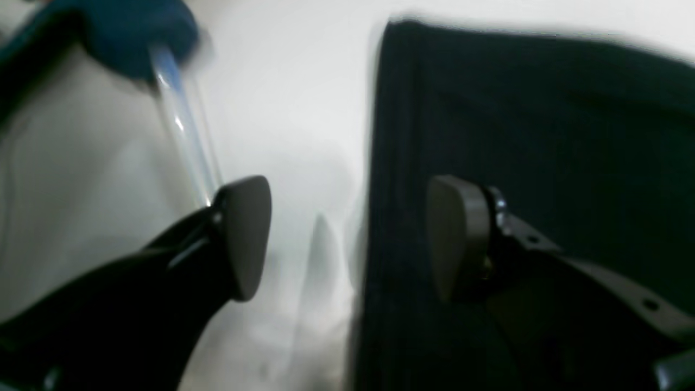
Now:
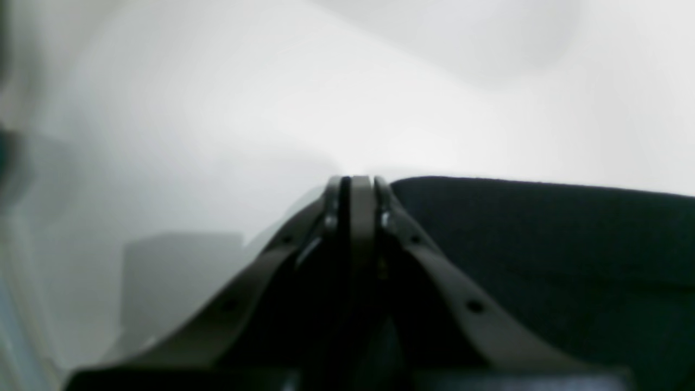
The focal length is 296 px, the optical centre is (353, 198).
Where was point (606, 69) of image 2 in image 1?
out of view
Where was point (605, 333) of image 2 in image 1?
[666, 154]
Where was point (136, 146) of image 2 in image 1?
[282, 27]
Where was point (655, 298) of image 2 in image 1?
out of view
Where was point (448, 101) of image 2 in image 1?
out of view
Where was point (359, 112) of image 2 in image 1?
out of view
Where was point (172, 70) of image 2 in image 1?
out of view
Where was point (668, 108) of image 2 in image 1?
out of view
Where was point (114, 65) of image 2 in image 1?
out of view
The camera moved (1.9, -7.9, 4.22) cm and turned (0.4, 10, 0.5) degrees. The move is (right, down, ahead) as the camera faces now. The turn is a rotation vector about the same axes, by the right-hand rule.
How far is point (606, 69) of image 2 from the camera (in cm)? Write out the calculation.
Match in image 1: out of view, so can't triangulate
Estimated depth: about 13.2 cm
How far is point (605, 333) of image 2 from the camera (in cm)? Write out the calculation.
Match in image 1: (666, 154)
Lens distortion: too large to triangulate
Estimated depth: about 12.3 cm
